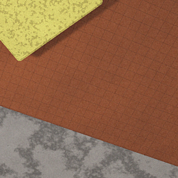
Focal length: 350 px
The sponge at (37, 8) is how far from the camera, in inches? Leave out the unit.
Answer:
11.5
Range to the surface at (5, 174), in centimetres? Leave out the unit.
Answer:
135.8
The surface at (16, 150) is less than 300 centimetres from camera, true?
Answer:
yes
